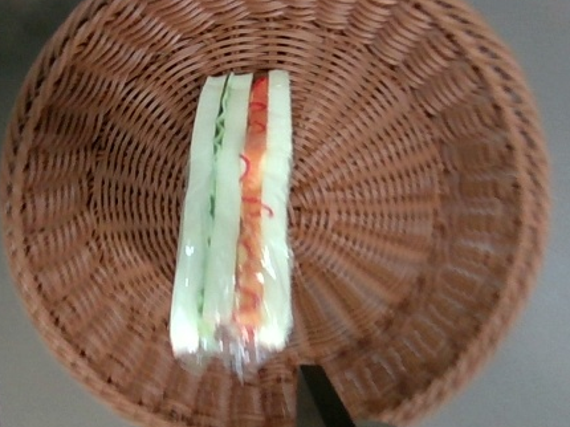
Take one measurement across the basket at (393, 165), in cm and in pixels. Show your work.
Real size ≈ 29.9 cm
Opposite edges: (9, 263), (535, 117)
Apparent size = √((535 - 9)² + (263 - 117)²) = 546 px
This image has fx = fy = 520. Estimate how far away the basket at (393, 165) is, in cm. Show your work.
Depth = focal length · real size / apparent size = 520 · 29.9 / 546 = 28.5 cm
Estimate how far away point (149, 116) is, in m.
0.312
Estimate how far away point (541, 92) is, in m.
0.311
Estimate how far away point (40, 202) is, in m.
0.299
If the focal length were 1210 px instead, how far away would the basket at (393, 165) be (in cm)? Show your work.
Depth = focal length · real size / apparent size = 1210 · 29.9 / 546 = 66.3 cm
